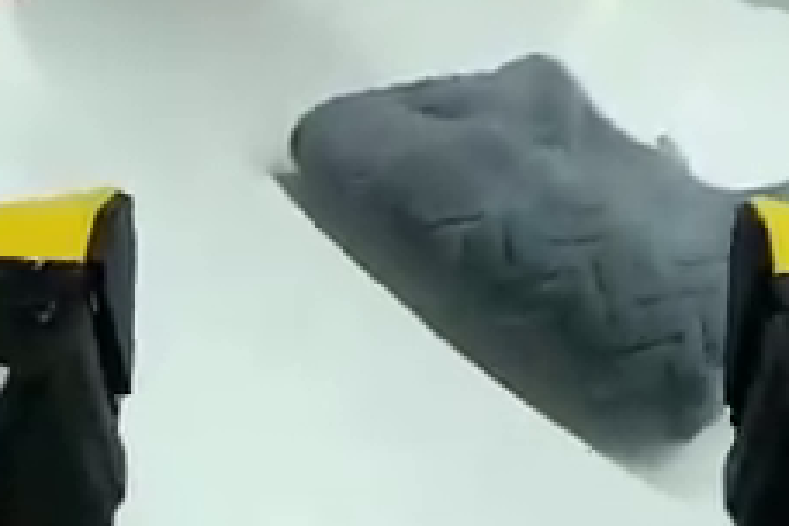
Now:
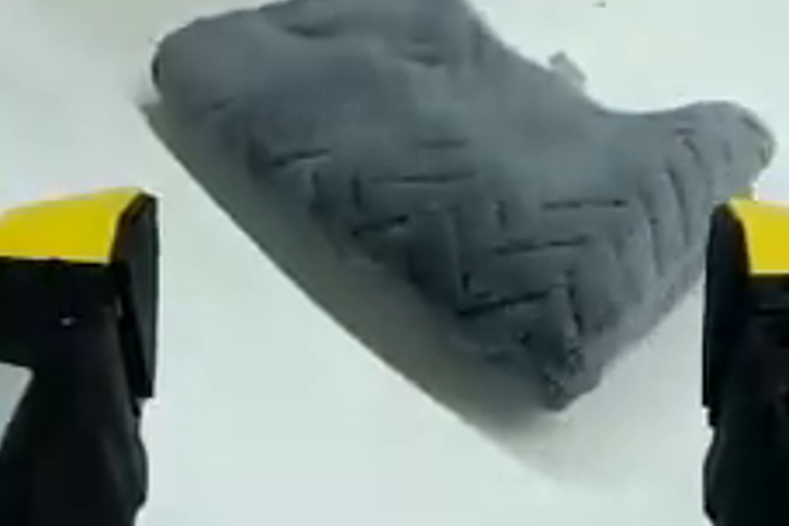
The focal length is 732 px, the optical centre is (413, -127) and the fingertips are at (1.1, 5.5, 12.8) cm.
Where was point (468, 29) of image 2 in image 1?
[582, 113]
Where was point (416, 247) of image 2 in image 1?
[565, 300]
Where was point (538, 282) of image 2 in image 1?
[673, 326]
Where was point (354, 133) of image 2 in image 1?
[498, 201]
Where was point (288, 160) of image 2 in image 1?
[438, 226]
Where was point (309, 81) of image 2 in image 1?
[445, 156]
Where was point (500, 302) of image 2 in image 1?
[637, 346]
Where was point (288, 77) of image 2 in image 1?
[425, 152]
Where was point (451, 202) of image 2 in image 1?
[592, 260]
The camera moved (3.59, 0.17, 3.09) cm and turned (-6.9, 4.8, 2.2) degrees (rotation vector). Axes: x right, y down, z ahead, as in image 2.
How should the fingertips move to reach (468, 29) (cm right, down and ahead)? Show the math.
In image 1: (582, 113)
Lens distortion: too large to triangulate
Depth ≈ 36.8 cm
Right of the camera ≈ 2.8 cm
Down from the camera ≈ 8.0 cm
From the fingertips = (right, down, depth) − fingertips = (2.8, 8.0, 36.8) − (1.1, 5.5, 12.8) = (1.7, 2.5, 24.0) cm
Would the fingertips close on that exact spot? no
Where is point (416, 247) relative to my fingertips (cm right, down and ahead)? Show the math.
In image 1: (565, 300)
Lens distortion: too large to triangulate
Depth ≈ 20.2 cm
Right of the camera ≈ 0.1 cm
Down from the camera ≈ 11.4 cm
From the fingertips = (right, down, depth) − fingertips = (0.1, 11.4, 20.2) − (1.1, 5.5, 12.8) = (-1.0, 5.9, 7.4) cm
Would the fingertips close on that exact spot? no
